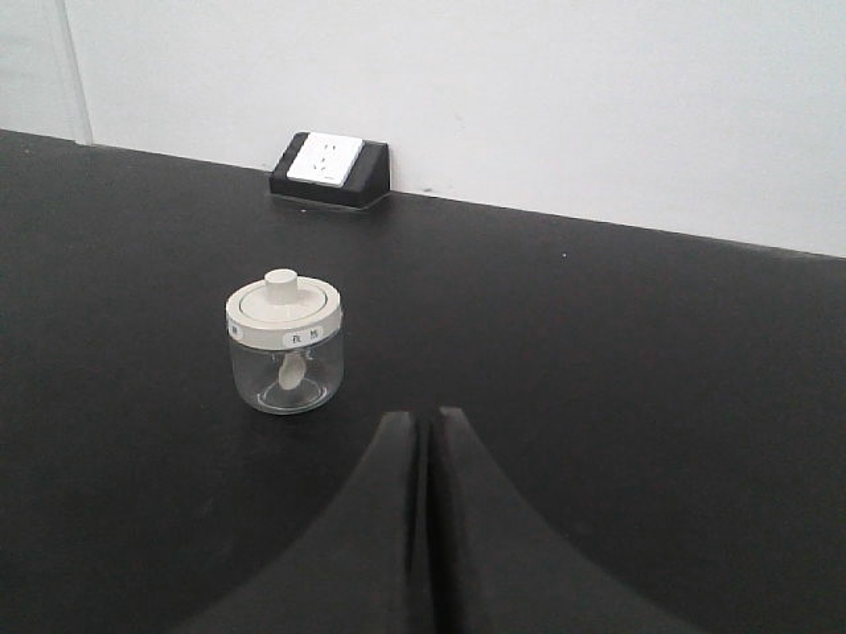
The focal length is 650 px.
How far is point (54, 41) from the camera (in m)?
1.058
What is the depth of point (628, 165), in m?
0.794
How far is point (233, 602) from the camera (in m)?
0.063
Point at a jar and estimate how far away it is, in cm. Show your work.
Position in the image: (283, 317)
Edges: (282, 269), (287, 413)
Size in the image = √((287 - 282)² + (413 - 269)²) = 144 px
Physical size ≈ 10.3 cm
Distance from the camera = focal length · physical size / size in the image = 650 · 10.3 / 144 = 46.5 cm
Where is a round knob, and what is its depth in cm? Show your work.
Position in the image: (280, 283)
Edges: (281, 270), (281, 304)
Size in the image = 304 - 270 = 34 px
Physical size ≈ 2.5 cm
Distance from the camera = focal length · physical size / size in the image = 650 · 2.5 / 34 = 47.8 cm
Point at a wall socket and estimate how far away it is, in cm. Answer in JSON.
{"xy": [324, 161], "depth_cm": 89.1}
